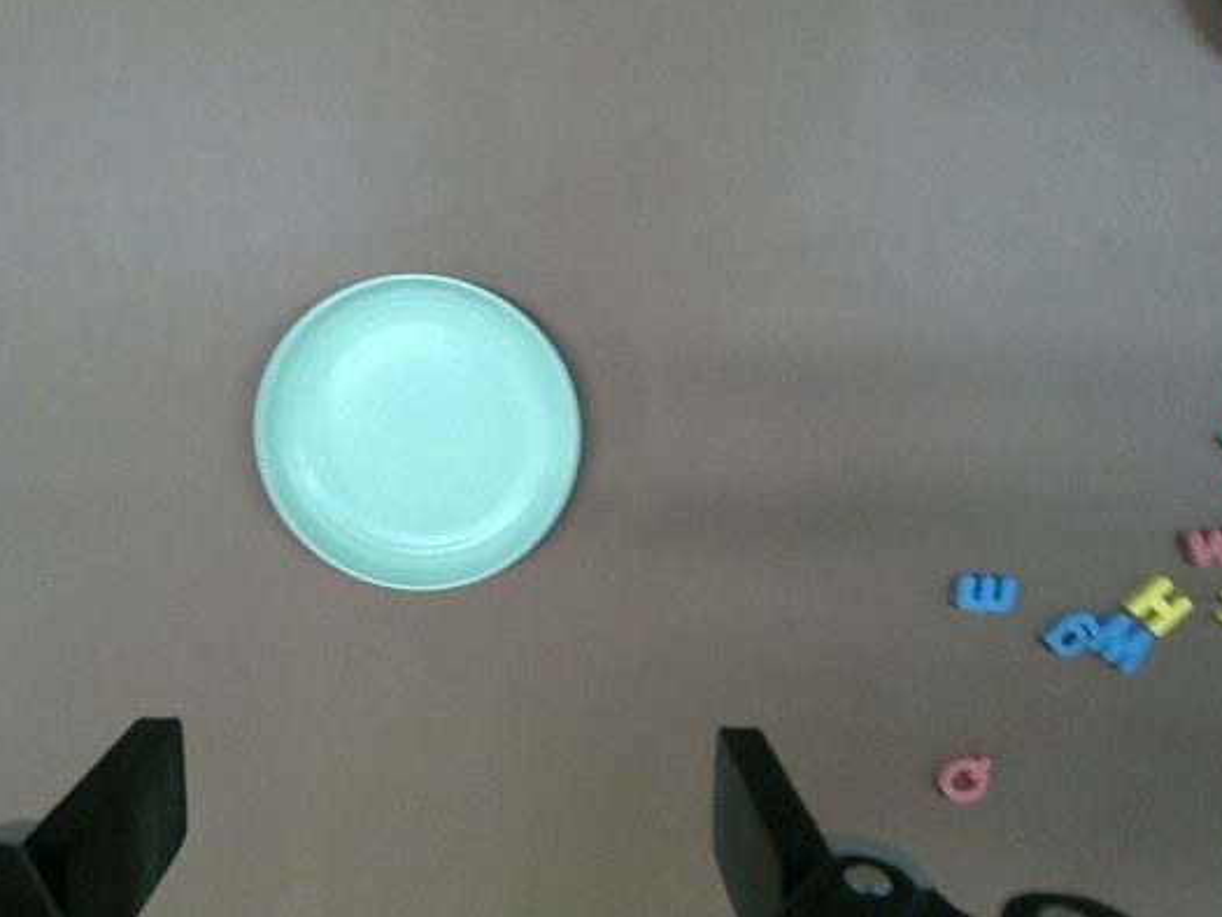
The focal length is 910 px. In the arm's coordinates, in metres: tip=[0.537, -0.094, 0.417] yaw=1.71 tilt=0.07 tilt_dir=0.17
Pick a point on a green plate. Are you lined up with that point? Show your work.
Green plate: at (417, 413)
Spot straight below the gripper: (493, 425)
Offset right in the picture ≈ -0.048 m
Offset up in the picture ≈ 0.008 m
Picture right, in the arm's axes = (cos(yaw), sin(yaw)) = (cos(1.71), sin(1.71)) = (-0.139, 0.990)
Picture up, in the arm's axes = (-sin(yaw), cos(yaw)) = (-0.990, -0.139)
Move = offset right · picture right + offset up · picture up = -0.048 · (-0.139, 0.990) + 0.008 · (-0.990, -0.139) = (-0.001, -0.049) m
New position = tip + move = (0.537, -0.094) + (-0.001, -0.049) = (0.536, -0.143) m
Length of the move = √((-0.001)² + (-0.049)²) = 0.049 m
Lined up (within 0.02 m)? 0.049 ≥ 0.02, so no
